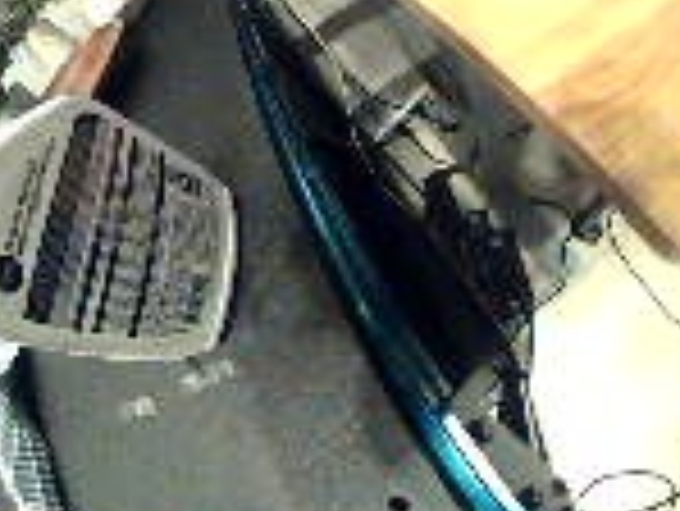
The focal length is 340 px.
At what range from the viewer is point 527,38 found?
0.16 meters

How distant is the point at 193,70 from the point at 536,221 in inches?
34.43

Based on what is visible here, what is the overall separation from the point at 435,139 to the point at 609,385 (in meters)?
0.87

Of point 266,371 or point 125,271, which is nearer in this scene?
point 125,271

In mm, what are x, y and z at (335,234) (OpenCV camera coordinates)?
(-3, -11, 198)

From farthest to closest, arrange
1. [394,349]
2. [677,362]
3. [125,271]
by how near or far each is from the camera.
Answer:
[677,362] > [394,349] > [125,271]

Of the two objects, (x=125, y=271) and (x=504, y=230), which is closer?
(x=125, y=271)

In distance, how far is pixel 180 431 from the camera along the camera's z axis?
0.20 meters

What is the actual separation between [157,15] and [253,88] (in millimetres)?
327

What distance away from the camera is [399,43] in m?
0.86

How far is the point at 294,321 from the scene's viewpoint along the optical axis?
18.2 cm

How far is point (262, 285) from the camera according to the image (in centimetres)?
19.5

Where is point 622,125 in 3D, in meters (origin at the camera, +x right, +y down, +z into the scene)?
(0.145, -0.061, 0.129)

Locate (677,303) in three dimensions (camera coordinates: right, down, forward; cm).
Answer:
(84.6, 19.2, 63.3)

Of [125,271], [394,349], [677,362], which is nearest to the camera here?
[125,271]

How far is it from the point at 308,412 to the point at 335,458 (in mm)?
25

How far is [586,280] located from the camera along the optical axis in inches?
30.01

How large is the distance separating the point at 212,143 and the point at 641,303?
3.248ft

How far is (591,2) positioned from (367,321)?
249 millimetres

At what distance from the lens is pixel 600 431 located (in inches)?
27.07

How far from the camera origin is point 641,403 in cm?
64.7

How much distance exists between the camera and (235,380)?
0.19 meters

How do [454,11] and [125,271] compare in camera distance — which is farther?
[454,11]
